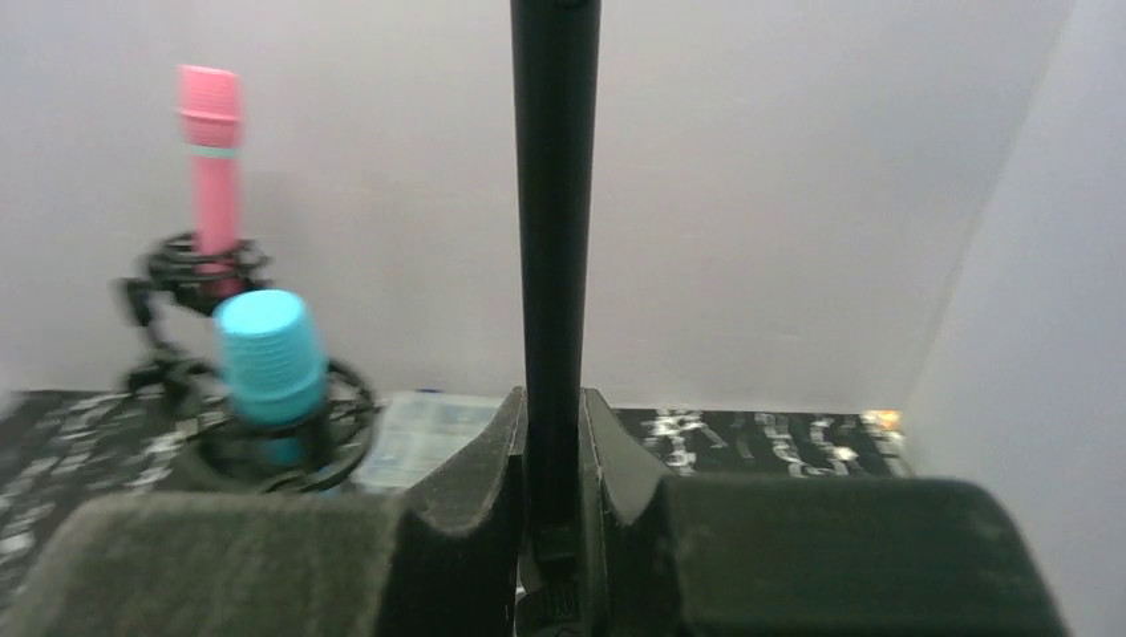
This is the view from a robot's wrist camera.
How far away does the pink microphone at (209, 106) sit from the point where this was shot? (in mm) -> Approx. 462 millimetres
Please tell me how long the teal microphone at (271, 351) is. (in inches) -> Approx. 2.6 inches
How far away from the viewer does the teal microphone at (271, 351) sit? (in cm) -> Approx. 26.4 centimetres
